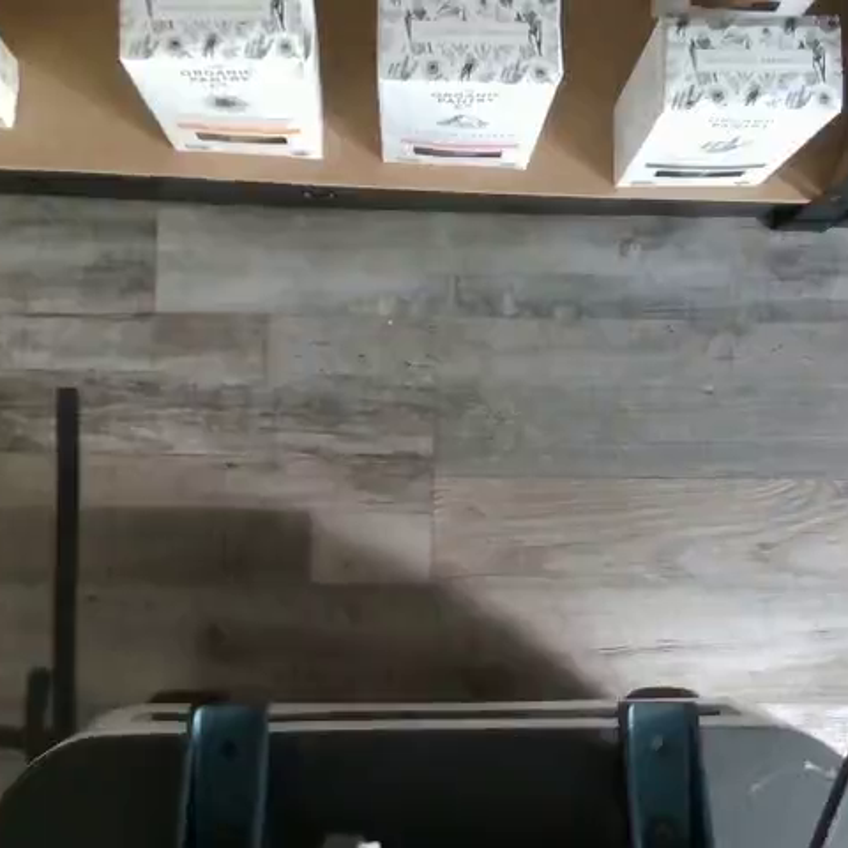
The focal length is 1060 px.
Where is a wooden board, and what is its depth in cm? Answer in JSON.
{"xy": [85, 122], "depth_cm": 87.3}
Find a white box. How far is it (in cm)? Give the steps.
Location: (470, 69)
Edges: (378, 84), (557, 84)
Size in the image = 557 - 378 = 179 px
True size ≈ 11.9 cm
Distance = focal length × true size / size in the image = 1060 × 11.9 / 179 = 70.5 cm
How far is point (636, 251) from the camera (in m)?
0.962
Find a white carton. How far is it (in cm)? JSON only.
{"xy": [725, 96], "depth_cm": 70.7}
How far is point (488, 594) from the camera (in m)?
0.932
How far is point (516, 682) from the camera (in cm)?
92.8
